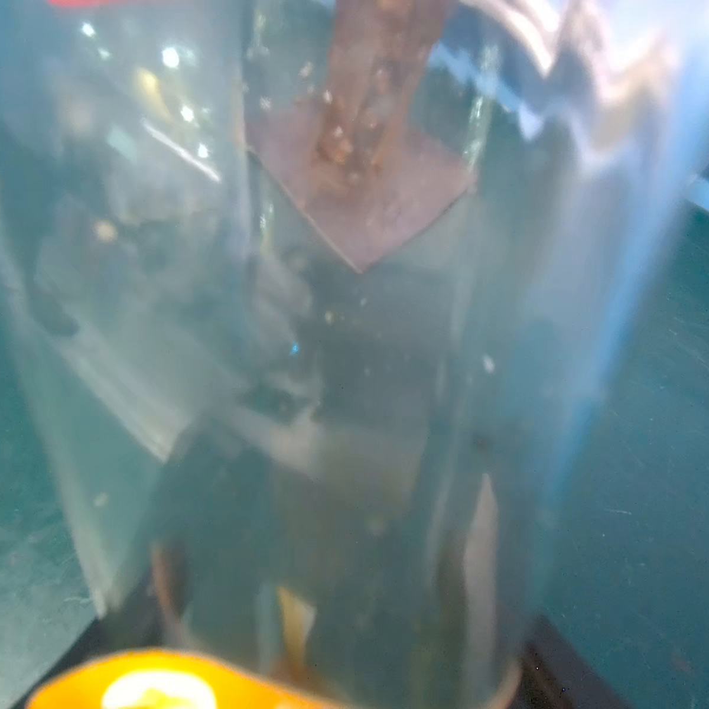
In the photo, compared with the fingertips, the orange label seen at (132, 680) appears lower.
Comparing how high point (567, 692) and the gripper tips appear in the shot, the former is lower.
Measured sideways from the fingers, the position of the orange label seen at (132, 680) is 26 mm to the left.
